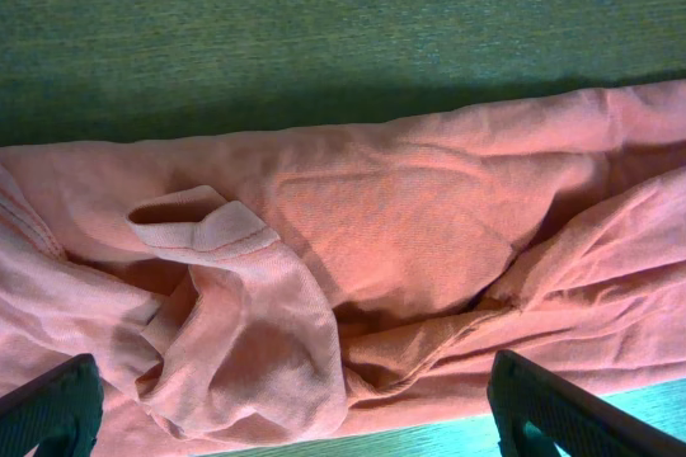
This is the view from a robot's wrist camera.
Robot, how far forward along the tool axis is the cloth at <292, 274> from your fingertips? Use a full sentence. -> Along the tool axis, the cloth at <292, 274> sits beyond the tool tip by 5.0 centimeters.
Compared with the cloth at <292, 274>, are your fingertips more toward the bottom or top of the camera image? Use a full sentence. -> The fingertips are closer to the bottom edge than the cloth at <292, 274>.
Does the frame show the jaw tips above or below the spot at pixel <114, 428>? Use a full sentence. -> In the frame, the jaw tips are above the spot at pixel <114, 428>.
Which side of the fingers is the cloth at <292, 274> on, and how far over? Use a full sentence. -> I need to move sideways to line up with the cloth at <292, 274>, and the move is 0.1 centimeters left.
